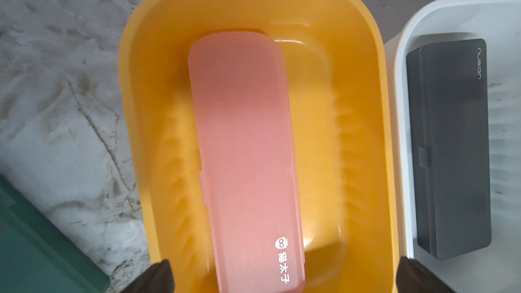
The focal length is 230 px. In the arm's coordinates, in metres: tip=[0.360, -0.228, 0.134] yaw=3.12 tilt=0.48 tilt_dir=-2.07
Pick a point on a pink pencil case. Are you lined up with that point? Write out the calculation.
Pink pencil case: pixel (248, 169)
Going straight down, the gripper lands at: (257, 203)
Gap right in the image ≈ -0.008 m
Gap up in the image ≈ 0.026 m
Image right, in the arm's axes = (cos(yaw), sin(yaw)) = (cos(3.12), sin(3.12)) = (-1.000, 0.022)
Image up, in the arm's axes = (-sin(yaw), cos(yaw)) = (-0.022, -1.000)
Move = gap right × image right + gap up × image up = -0.008 × (-1.000, 0.022) + 0.026 × (-0.022, -1.000) = (0.007, -0.026) m
New position = tip + move = (0.360, -0.228) + (0.007, -0.026) = (0.367, -0.254) m
Distance to move = √(0.007² + (-0.026)²) = 0.027 m
Lined up (within 0.02 m)? 0.027 ≥ 0.02, so no
